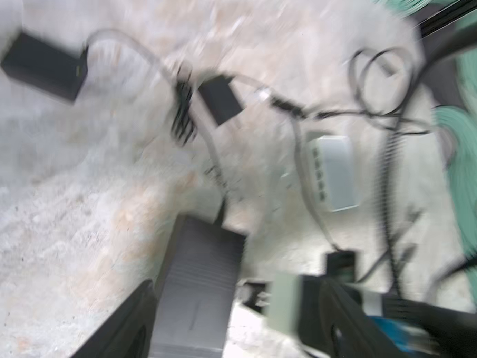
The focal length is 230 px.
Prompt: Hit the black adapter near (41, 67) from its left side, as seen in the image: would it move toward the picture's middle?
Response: yes

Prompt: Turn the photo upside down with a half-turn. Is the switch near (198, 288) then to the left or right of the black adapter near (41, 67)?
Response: left

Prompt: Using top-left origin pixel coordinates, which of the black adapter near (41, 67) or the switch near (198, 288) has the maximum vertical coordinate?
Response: the switch

